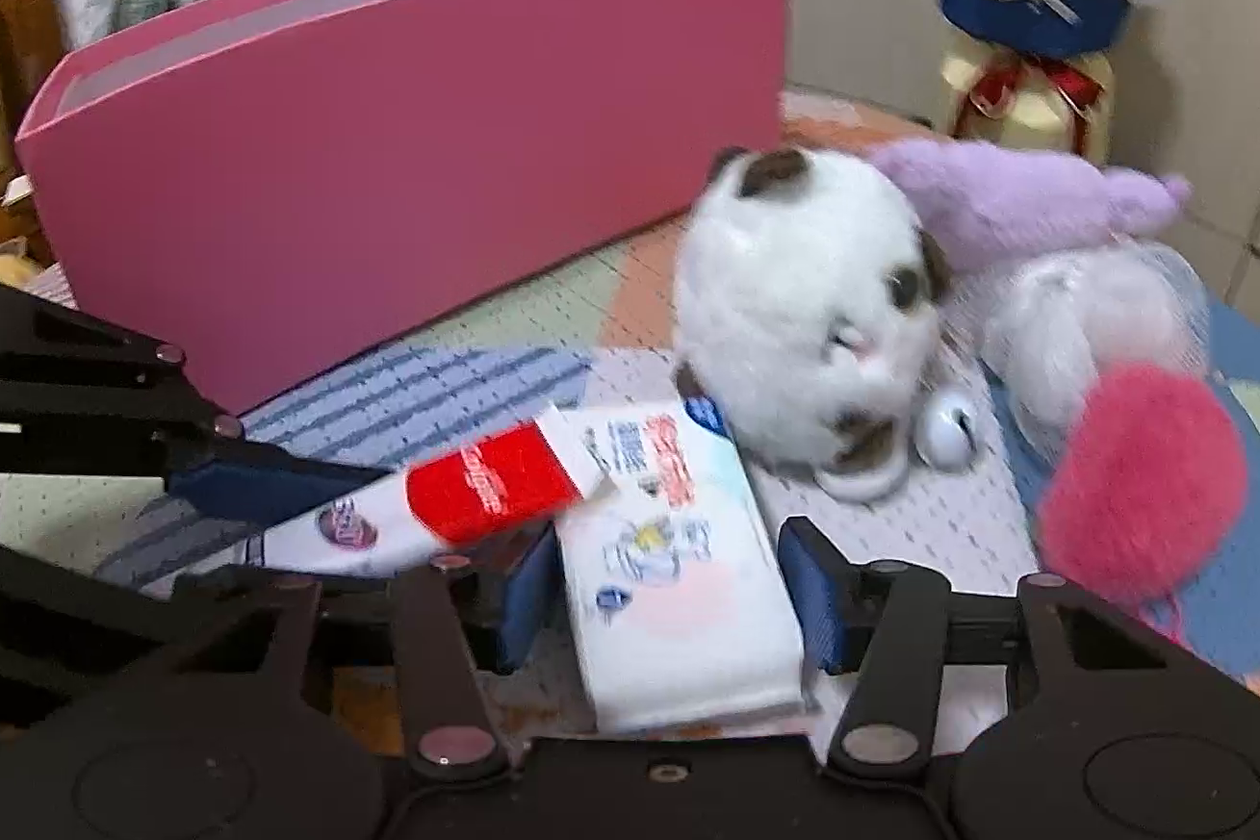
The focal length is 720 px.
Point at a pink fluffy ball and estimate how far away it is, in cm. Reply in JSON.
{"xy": [1143, 474], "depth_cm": 13.8}
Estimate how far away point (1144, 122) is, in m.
0.69
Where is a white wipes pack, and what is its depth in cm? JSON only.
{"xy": [681, 571], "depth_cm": 13.5}
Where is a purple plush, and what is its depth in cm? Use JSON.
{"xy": [1027, 205], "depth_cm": 18.8}
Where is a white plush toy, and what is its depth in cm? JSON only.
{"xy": [806, 330], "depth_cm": 15.7}
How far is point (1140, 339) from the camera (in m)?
0.16
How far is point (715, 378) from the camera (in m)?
0.17
